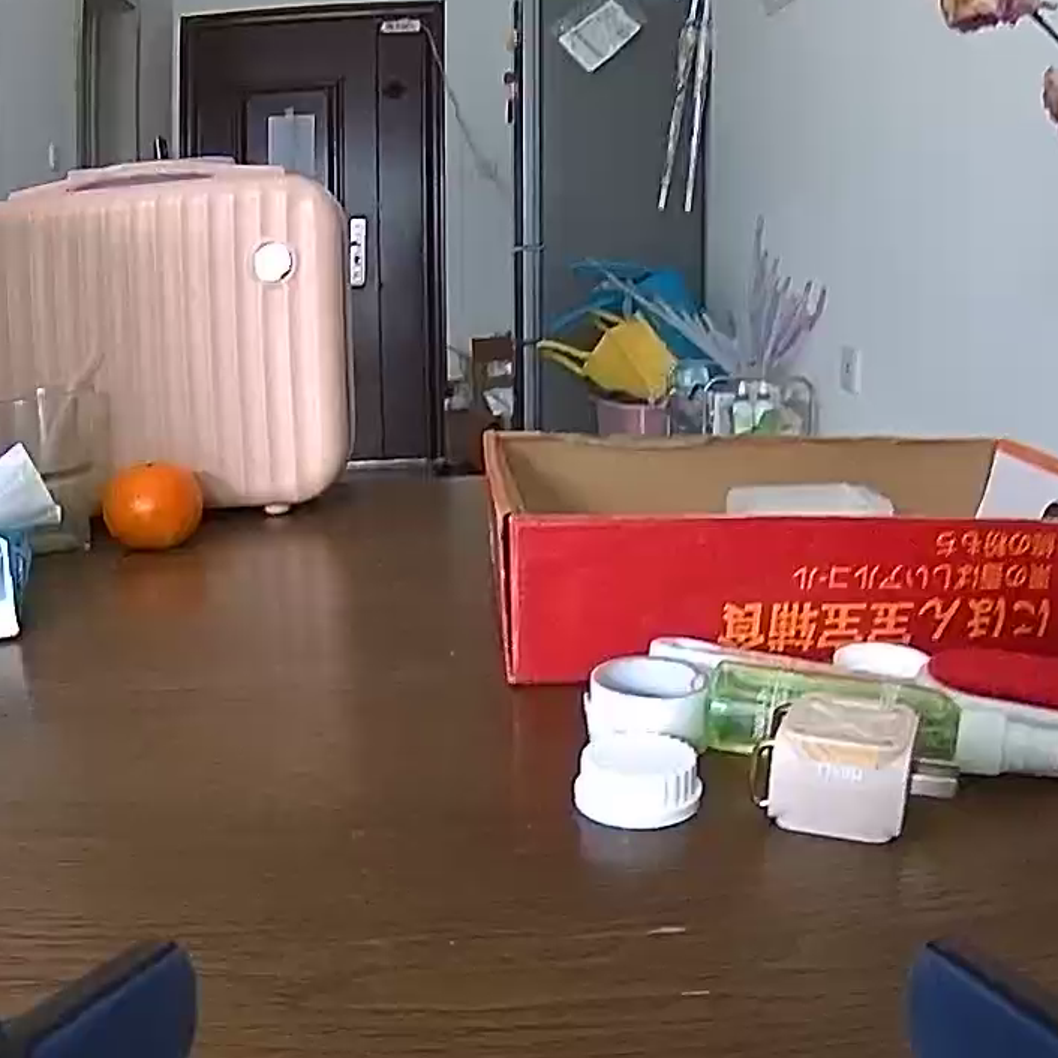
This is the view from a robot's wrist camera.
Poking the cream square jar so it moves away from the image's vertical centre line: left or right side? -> left
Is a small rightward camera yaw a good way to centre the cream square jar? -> yes
